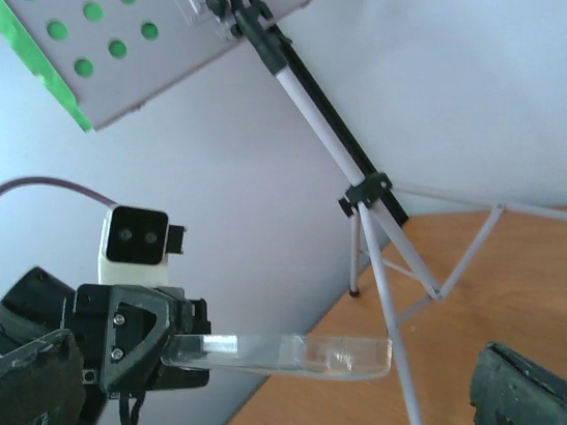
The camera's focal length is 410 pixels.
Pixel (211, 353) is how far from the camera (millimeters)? 187 millimeters
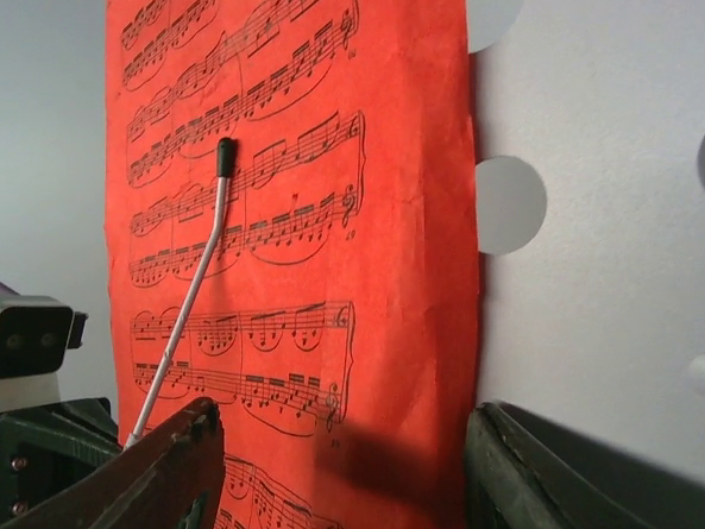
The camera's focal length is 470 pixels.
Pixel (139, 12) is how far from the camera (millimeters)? 204 millimeters
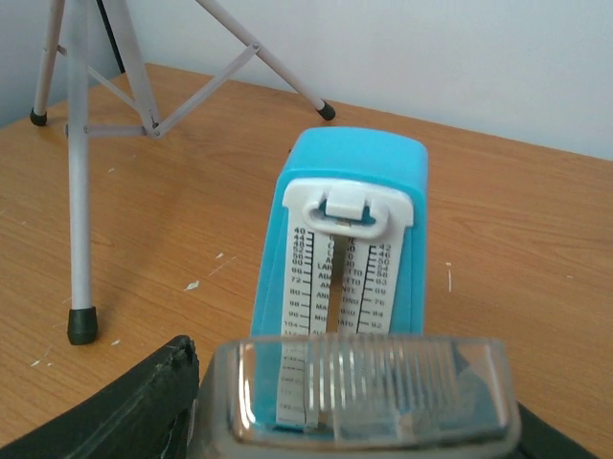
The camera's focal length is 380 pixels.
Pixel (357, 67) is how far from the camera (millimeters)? 533 millimeters
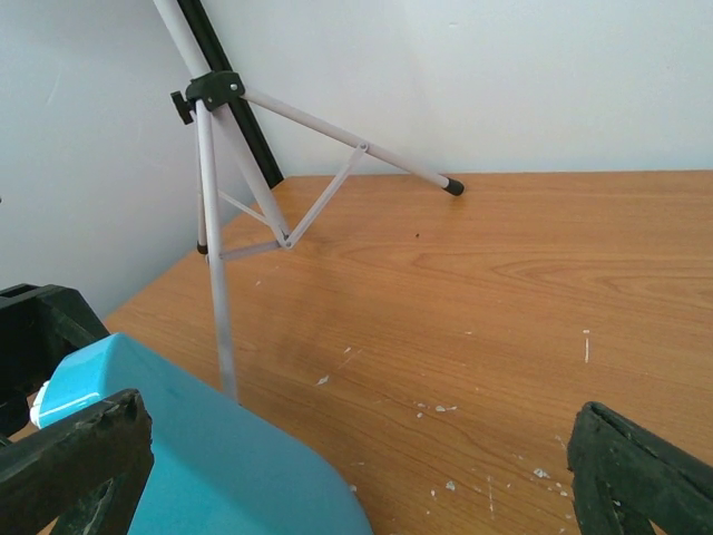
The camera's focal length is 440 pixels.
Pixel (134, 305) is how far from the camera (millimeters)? 644 millimeters
